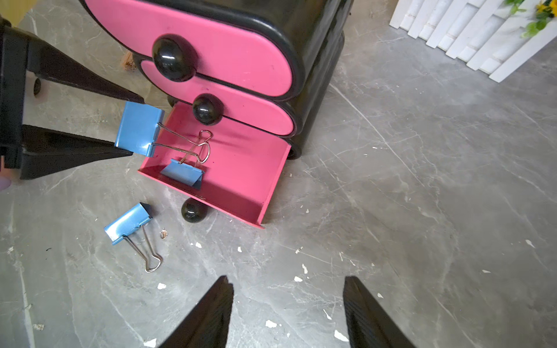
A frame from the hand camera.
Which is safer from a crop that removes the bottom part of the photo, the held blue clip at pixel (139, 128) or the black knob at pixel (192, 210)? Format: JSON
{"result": "the held blue clip"}

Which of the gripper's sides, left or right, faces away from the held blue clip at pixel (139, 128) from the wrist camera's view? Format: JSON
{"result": "right"}

